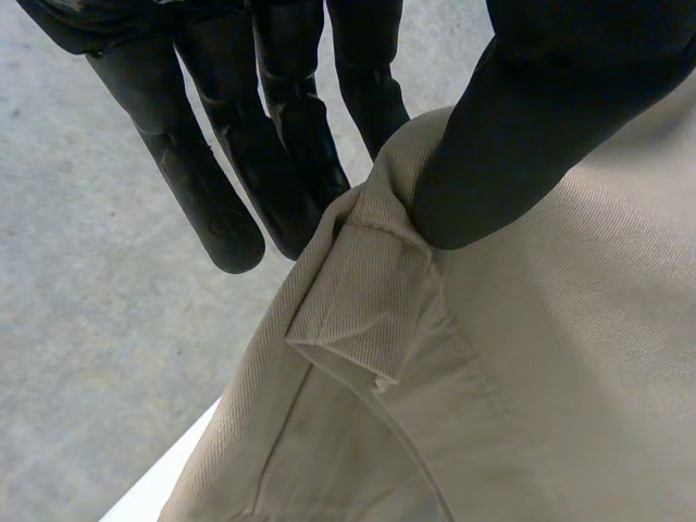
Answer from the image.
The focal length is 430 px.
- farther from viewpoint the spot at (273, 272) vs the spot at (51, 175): the spot at (273, 272)
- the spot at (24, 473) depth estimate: 58 centimeters
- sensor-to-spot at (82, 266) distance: 60 centimeters
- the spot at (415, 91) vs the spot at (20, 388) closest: the spot at (20, 388)
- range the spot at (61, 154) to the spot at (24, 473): 44 centimeters
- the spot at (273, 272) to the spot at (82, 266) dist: 28 centimeters
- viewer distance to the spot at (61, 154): 59 centimeters
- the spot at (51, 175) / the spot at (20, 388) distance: 29 centimeters
